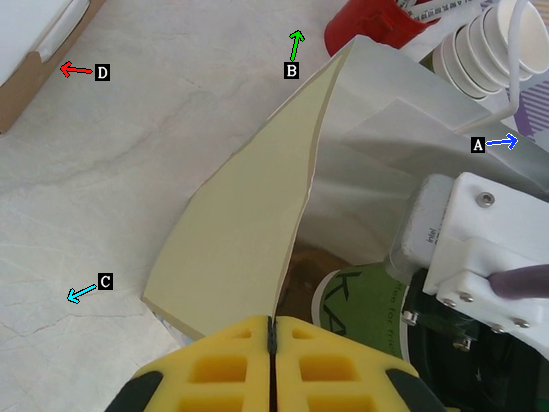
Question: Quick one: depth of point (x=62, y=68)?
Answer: About 318 millimetres from the camera.

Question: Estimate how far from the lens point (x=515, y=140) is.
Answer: It's about 155 millimetres away.

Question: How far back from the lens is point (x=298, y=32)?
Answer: Its depth is about 444 millimetres.

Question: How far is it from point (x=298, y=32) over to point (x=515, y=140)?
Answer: Looks like 361 millimetres.

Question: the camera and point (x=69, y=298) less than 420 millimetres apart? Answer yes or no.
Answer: Yes.

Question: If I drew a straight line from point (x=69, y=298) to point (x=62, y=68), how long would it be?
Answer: My estimate is 215 millimetres.

